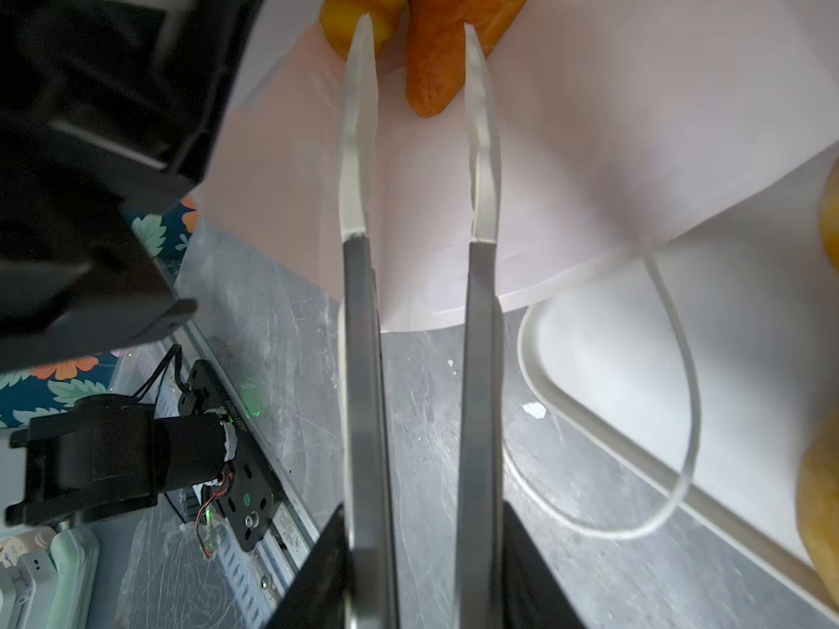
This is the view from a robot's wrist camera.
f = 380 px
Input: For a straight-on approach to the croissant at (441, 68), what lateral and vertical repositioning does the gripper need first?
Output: 1.3 centimetres right / 10.3 centimetres up
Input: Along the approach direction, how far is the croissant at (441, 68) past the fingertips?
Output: 17.5 centimetres
